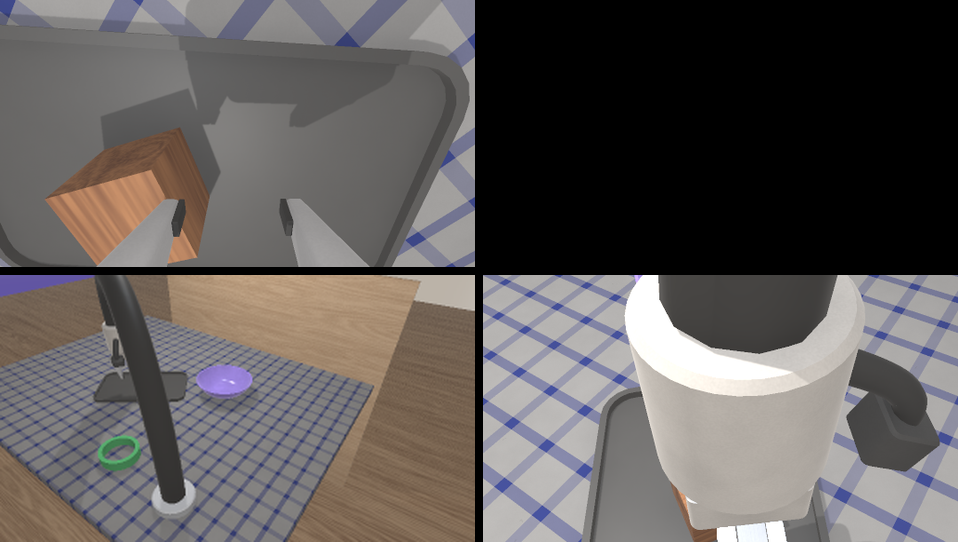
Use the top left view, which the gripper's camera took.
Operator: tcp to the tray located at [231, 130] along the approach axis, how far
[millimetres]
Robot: 49 mm
